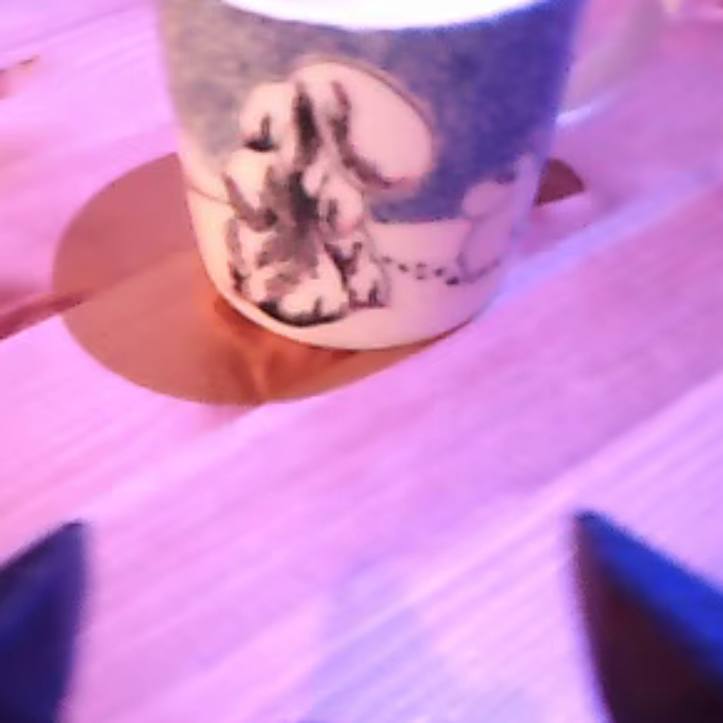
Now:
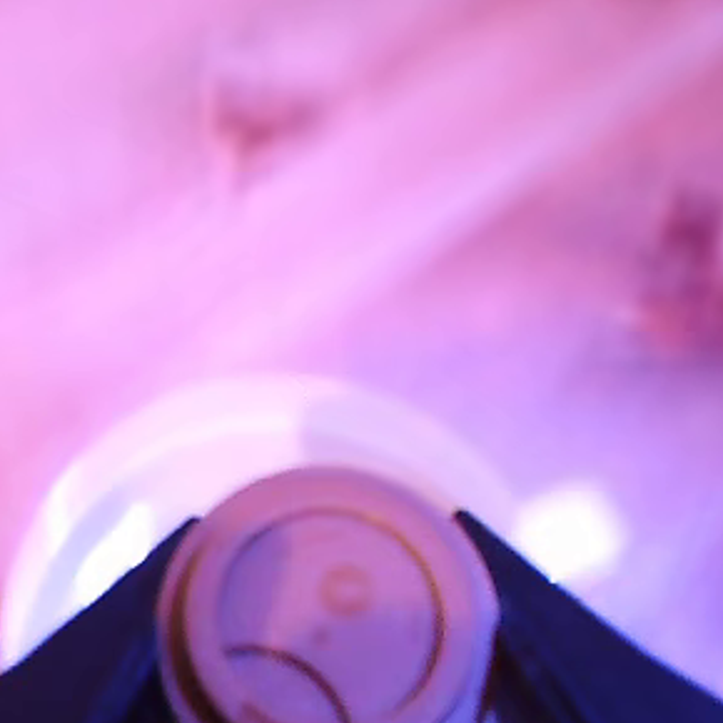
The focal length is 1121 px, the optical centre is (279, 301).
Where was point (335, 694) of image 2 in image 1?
moved
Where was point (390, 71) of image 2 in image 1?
out of view
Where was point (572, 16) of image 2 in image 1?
out of view
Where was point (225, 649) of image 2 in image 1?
moved
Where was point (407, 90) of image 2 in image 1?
out of view
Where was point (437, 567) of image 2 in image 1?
moved
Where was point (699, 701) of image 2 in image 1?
on the gripper
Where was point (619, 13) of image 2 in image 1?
out of view
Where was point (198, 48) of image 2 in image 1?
out of view
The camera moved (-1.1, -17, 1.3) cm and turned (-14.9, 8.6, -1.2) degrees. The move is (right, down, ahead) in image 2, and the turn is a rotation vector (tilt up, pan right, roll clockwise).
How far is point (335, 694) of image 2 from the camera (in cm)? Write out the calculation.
In image 1: it moved, so can't triangulate
Depth ≈ 9.2 cm
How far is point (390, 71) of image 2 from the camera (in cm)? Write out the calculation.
In image 1: out of view, so can't triangulate
Depth ≈ 32.6 cm
